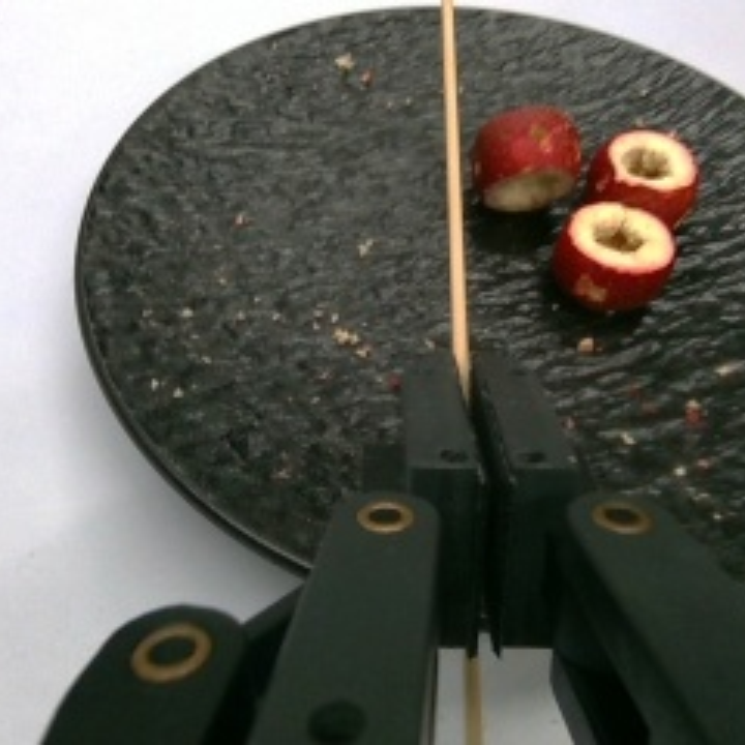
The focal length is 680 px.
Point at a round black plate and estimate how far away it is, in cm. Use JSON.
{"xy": [265, 240], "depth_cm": 17.9}
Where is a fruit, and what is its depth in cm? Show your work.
Pixel: (529, 141)
Edges: (473, 158), (578, 158)
Size in the image = 578 - 473 = 105 px
Physical size ≈ 2.8 cm
Depth = focal length · physical size / size in the image = 680 · 2.8 / 105 = 18.1 cm
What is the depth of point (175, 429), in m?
0.14
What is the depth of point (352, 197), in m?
0.19
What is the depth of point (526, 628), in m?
0.08
